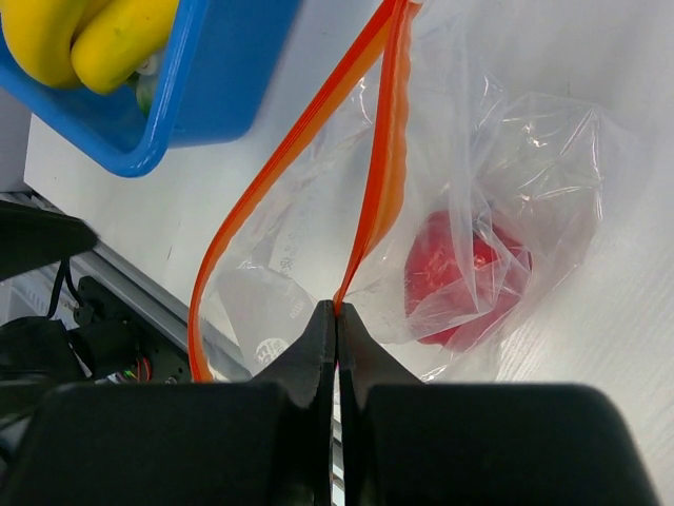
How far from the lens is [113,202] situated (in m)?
0.474

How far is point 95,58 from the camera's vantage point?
0.273m

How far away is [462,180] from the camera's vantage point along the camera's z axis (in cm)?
29.3

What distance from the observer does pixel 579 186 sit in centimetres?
26.3

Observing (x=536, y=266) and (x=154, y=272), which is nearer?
(x=536, y=266)

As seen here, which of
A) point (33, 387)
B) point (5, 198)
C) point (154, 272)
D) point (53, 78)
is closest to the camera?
point (53, 78)

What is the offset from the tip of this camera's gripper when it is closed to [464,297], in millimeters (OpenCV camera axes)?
(86, 8, 133)

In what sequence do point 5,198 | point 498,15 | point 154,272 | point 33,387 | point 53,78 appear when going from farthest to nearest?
1. point 5,198
2. point 154,272
3. point 33,387
4. point 53,78
5. point 498,15

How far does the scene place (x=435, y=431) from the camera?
0.032 meters

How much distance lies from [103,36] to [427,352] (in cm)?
31.6

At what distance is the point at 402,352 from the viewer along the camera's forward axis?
33.6cm

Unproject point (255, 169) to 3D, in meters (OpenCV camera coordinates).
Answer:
(-0.078, -0.081, 0.376)

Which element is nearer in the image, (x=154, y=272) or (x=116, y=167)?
(x=116, y=167)

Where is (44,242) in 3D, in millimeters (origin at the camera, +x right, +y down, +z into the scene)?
(-118, -6, 162)

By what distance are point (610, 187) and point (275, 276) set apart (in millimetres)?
273

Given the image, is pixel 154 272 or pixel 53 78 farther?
pixel 154 272

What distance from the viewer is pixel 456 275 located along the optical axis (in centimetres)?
27.6

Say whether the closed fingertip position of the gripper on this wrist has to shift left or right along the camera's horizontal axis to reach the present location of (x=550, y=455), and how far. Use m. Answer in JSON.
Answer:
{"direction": "right", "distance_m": 0.017}

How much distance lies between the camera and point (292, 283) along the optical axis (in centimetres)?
37.8

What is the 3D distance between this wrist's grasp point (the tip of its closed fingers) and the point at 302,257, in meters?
0.222

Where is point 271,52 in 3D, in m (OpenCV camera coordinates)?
(-0.055, -0.161, 0.322)

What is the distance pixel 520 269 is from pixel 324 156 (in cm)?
17.6

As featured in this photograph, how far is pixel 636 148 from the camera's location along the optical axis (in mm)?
246

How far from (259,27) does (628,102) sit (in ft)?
0.809

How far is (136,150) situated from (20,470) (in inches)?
10.78

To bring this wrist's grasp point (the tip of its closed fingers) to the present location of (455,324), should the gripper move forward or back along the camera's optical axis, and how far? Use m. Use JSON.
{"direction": "forward", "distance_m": 0.144}

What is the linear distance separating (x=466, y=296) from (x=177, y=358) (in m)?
0.327
